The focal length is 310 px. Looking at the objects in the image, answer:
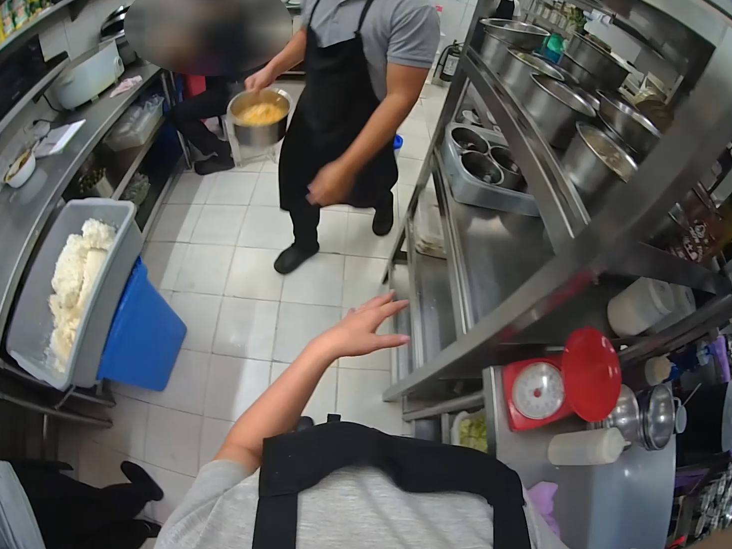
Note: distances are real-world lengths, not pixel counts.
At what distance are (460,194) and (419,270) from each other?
1.118 ft

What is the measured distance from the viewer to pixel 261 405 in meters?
0.347

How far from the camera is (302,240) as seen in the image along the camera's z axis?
1445 millimetres

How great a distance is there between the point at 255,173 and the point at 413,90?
1407 millimetres

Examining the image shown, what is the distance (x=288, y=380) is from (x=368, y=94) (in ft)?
2.620

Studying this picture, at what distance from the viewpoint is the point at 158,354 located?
3.419 feet

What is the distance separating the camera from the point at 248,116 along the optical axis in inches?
32.12

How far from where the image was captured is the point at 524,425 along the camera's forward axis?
0.473 metres

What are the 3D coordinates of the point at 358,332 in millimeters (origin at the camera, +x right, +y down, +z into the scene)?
(-10, 76, 399)

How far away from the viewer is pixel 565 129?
37.0 cm

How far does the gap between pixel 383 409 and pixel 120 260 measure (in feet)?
3.844

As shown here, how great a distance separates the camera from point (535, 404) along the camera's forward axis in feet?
1.549

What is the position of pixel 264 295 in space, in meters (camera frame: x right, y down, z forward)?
(-0.491, 0.101, 1.432)

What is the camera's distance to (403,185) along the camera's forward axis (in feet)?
5.987

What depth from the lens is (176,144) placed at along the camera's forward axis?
1.500m

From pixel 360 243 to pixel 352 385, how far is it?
73.2cm

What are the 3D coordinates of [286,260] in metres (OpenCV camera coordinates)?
(-0.387, -0.072, 1.467)
